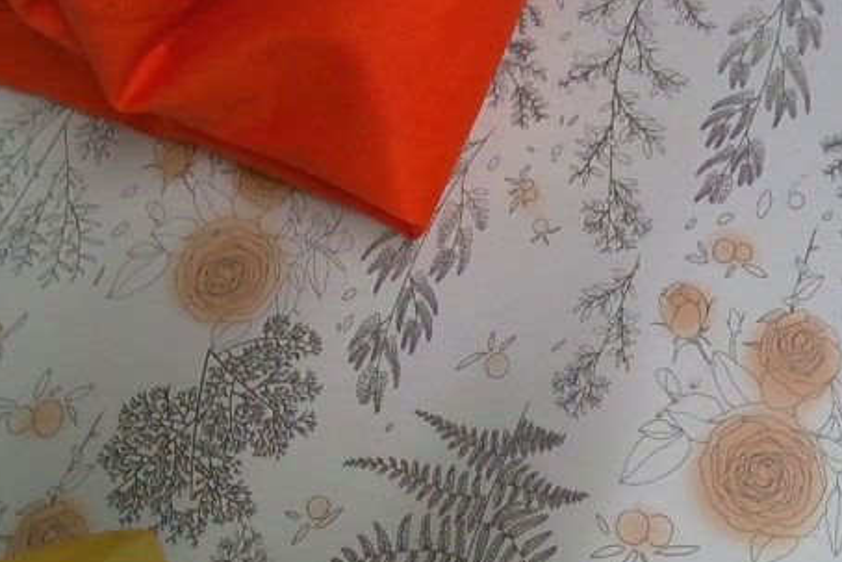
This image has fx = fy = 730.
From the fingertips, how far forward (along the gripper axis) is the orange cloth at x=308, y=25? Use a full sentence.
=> To be level with the orange cloth at x=308, y=25, the gripper must still advance 16.8 cm.
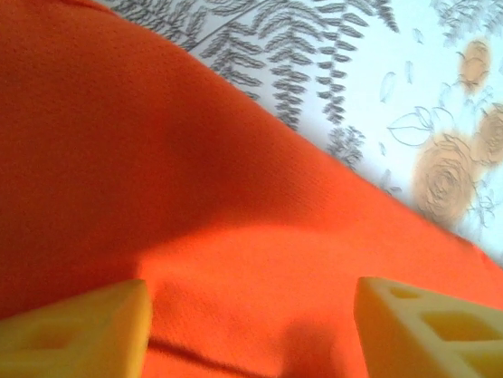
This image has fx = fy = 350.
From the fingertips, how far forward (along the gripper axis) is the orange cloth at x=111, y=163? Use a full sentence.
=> To be level with the orange cloth at x=111, y=163, the gripper must still advance 1.3 cm.
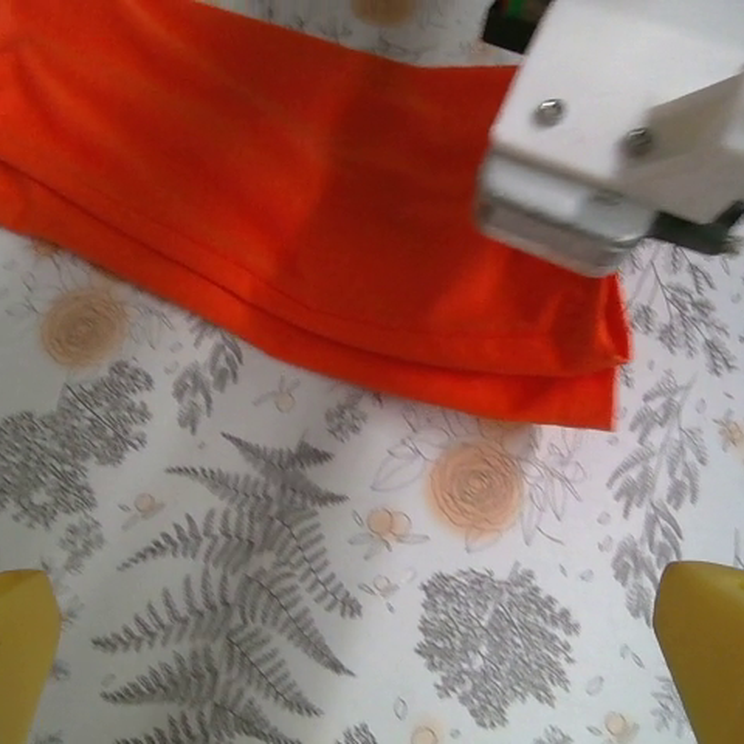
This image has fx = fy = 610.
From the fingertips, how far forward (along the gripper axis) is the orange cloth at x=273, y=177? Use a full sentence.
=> To be level with the orange cloth at x=273, y=177, the gripper must still advance 24.0 cm.
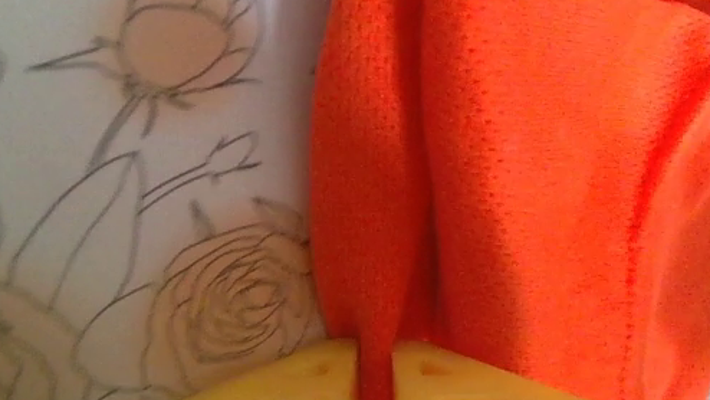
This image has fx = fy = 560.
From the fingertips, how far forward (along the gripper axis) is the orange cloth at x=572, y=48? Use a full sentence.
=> To be level with the orange cloth at x=572, y=48, the gripper must still advance 3.2 cm.
